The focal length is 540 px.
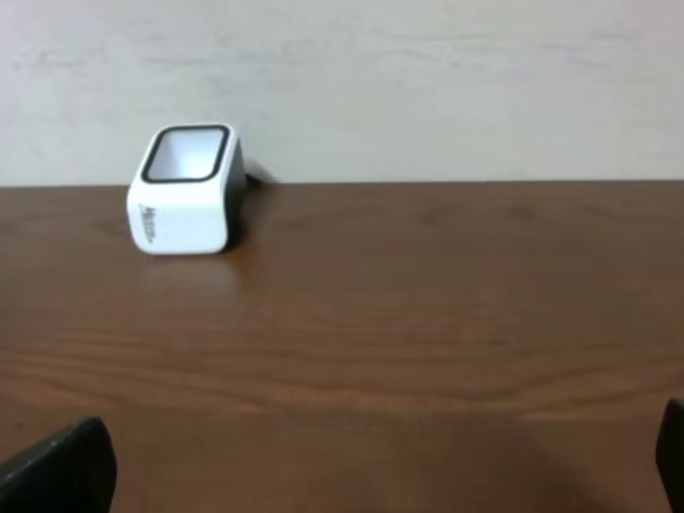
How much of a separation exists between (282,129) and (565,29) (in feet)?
1.01

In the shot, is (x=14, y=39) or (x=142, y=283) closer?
(x=142, y=283)

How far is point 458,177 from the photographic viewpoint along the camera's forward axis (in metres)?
0.60

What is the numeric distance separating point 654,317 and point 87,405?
1.266 ft

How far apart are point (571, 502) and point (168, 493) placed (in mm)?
204

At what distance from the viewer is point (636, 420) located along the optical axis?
29.4 cm

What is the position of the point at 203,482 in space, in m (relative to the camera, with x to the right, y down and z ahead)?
(-0.072, 0.119, 0.288)

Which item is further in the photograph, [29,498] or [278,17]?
[278,17]

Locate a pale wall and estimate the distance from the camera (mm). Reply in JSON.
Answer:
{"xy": [515, 64], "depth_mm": 533}

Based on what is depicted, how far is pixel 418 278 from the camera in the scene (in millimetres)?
438

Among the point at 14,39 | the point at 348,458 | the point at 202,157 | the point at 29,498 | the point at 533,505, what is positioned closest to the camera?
the point at 29,498

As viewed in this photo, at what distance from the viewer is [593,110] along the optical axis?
0.55 meters

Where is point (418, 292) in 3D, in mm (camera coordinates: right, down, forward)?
(60, 28, 421)

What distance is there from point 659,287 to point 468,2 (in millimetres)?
315

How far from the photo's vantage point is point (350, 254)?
481 millimetres

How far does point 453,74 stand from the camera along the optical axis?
54.8 centimetres

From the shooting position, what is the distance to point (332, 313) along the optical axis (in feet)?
1.33

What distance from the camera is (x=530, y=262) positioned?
1.465 ft
